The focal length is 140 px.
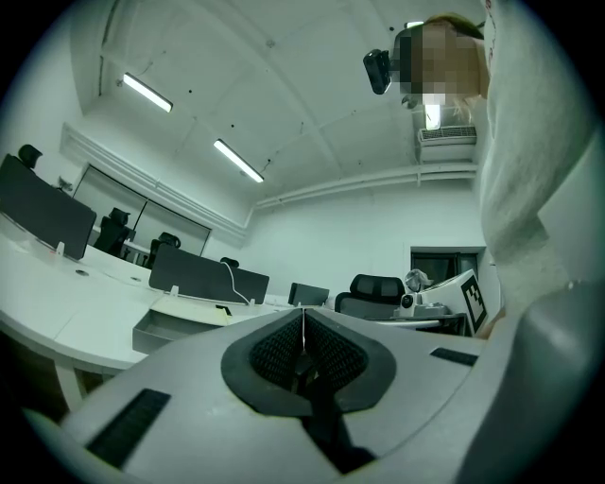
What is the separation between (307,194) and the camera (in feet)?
10.070

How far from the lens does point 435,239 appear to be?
162.0cm

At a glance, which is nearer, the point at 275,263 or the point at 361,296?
the point at 361,296

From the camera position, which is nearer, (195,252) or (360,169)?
(360,169)

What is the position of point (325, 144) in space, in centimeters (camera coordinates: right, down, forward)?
(41.9, -172.0, 222.9)

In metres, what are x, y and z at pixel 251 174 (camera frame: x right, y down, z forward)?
(-1.011, -1.355, 2.654)

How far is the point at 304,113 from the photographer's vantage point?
1789 millimetres

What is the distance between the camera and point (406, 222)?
6.373 feet

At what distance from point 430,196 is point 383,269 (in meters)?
1.498

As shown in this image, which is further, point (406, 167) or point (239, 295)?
point (406, 167)

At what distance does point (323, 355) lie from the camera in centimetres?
7.5

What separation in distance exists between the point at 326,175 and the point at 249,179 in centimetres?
198.3

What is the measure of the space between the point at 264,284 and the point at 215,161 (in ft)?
11.438

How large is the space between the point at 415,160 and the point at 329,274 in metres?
2.697

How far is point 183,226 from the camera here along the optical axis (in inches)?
118.61

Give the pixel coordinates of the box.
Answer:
(177, 322)

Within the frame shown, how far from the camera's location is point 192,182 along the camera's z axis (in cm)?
271.9

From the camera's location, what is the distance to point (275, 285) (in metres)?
2.848
